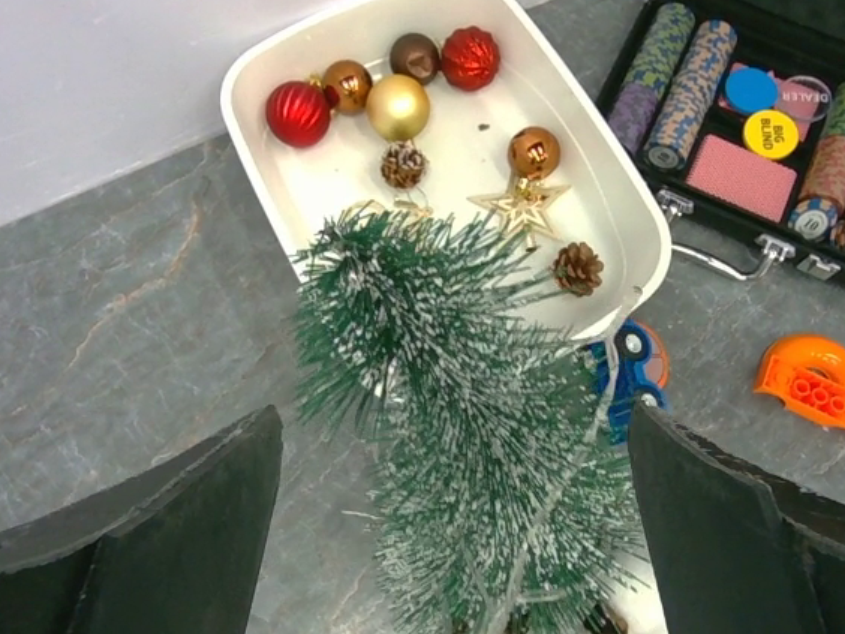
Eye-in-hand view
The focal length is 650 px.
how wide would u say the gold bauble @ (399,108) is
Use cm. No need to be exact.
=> 6 centimetres
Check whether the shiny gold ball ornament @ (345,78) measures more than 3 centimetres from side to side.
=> Yes
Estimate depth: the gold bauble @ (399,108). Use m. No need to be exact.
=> 0.57 metres
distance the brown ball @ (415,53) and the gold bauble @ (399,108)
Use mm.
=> 64 millimetres
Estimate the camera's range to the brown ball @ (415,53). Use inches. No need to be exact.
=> 23 inches
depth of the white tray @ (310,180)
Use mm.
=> 597 millimetres
